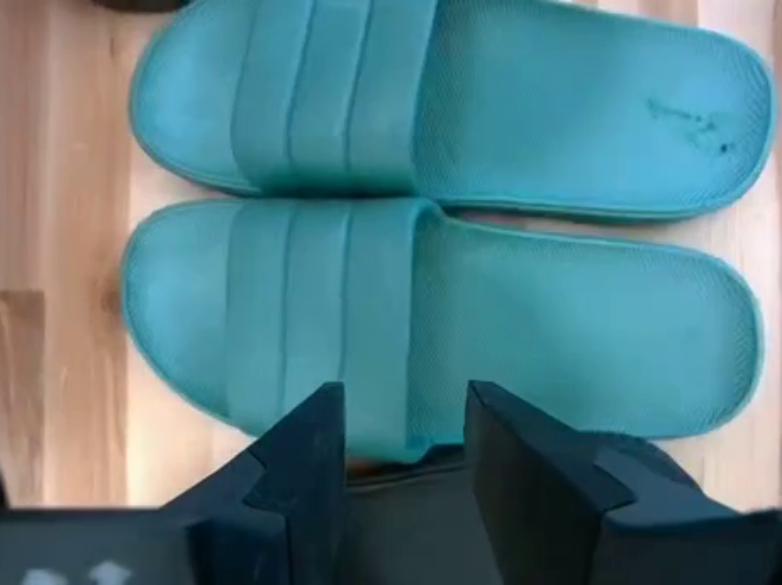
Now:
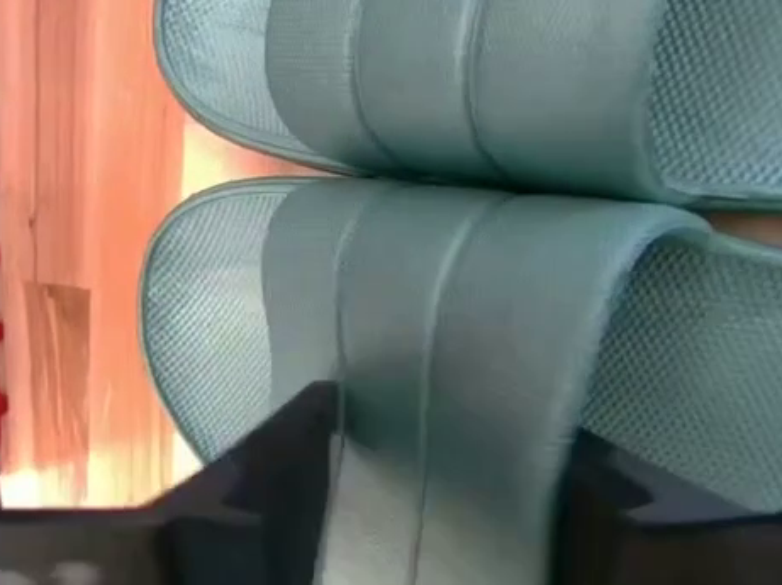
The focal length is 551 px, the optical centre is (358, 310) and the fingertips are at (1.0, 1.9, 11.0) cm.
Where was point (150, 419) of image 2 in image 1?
[104, 389]
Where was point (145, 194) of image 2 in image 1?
[96, 217]
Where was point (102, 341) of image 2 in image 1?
[56, 332]
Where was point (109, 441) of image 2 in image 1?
[65, 411]
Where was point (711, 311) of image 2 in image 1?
[449, 255]
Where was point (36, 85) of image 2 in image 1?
out of view
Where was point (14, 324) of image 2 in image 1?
out of view
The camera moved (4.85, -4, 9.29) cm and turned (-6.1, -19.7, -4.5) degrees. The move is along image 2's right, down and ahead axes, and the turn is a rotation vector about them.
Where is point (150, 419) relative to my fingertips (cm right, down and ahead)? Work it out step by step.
Same point in image 1: (104, 389)
Lens distortion: small
With the camera's turn undone = (104, 389) rotated by (6.1, 19.7, 4.5) degrees = (308, 314)
Shift in x = 308 - 150 = 158 px
Pixels from centre = 308 - 358 = -50 px
Depth = (focal length * move right - pixels from centre * move ahead) / shift = (551 * 4.85 - (-50) * 9.29) / 158 = (2672.35 - (-464.5)) / 158 = 3136.85 / 158 = 19.9 cm
Right of the camera = (x - centre x) * depth / focal length = (150 - 358) * 19.9 / 551 = -7.5 cm
Down from the camera = (y - centre y) * depth / focal length = (419 - 310) * 19.9 / 551 = 3.9 cm
From the fingertips = (right, down, depth) - fingertips = (-7.5, 3.9, 19.9) - (1.0, 1.9, 11.0) = (-8.5, 2.0, 8.9) cm
Between the fingers? no
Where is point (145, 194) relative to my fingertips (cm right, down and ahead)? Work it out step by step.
Same point in image 1: (96, 217)
Lens distortion: small
With the camera's turn undone = (96, 217) rotated by (6.1, 19.7, 4.5) degrees = (309, 154)
Shift in x = 309 - 145 = 164 px
Pixels from centre = 309 - 358 = -49 px
Depth = (focal length * move right - pixels from centre * move ahead) / shift = (551 * 4.85 - (-49) * 9.29) / 164 = (2672.35 - (-455.21)) / 164 = 3127.56 / 164 = 19.1 cm
Right of the camera = (x - centre x) * depth / focal length = (145 - 358) * 19.1 / 551 = -7.4 cm
Down from the camera = (y - centre y) * depth / focal length = (194 - 310) * 19.1 / 551 = -4.0 cm
From the fingertips = (right, down, depth) - fingertips = (-7.4, -4.0, 19.1) - (1.0, 1.9, 11.0) = (-8.4, -5.9, 8.1) cm
Between the fingers? no
